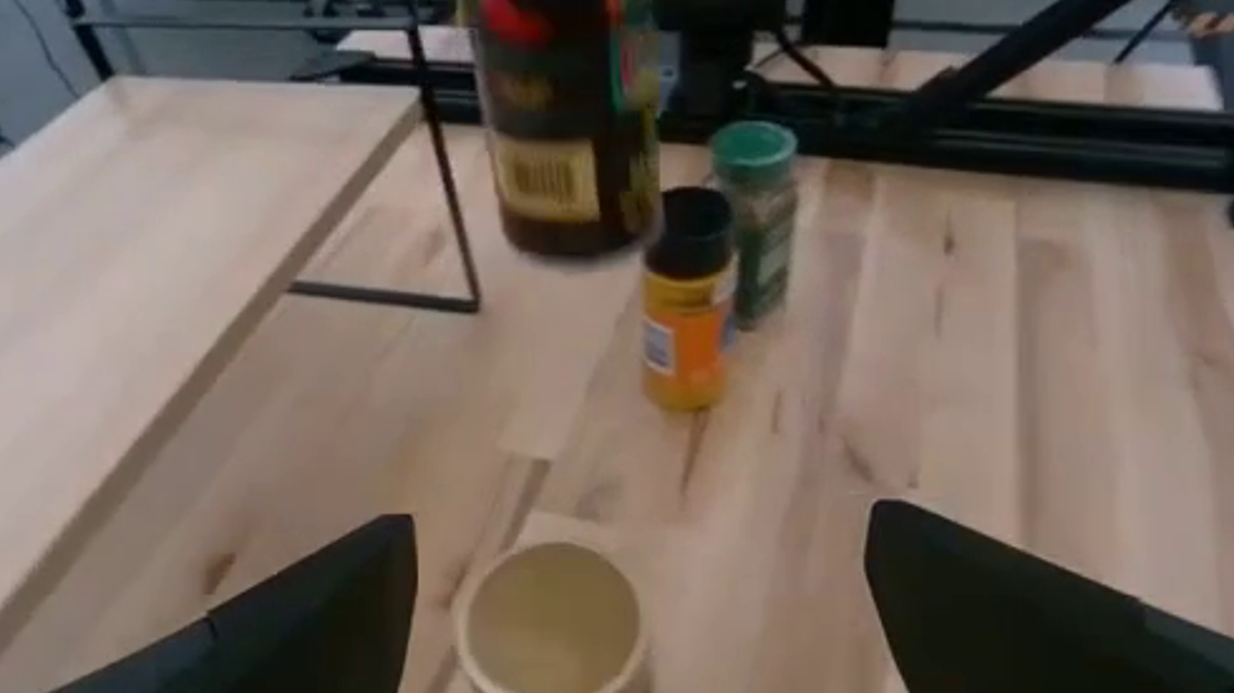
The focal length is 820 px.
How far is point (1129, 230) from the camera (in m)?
0.51
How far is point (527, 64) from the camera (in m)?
0.19
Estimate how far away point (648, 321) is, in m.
0.41
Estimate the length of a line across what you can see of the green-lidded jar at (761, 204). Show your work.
Physical size ≈ 10.7 cm
Edges: (751, 122), (774, 307)
Size in the image = √((774 - 751)² + (307 - 122)²) = 186 px
